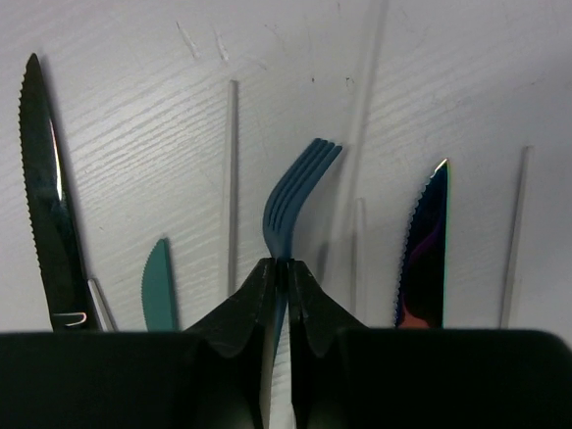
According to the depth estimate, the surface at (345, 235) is 15.2 cm from the camera.
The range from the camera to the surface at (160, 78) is 14.5 cm.
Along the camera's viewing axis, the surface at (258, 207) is 15.2 cm out.
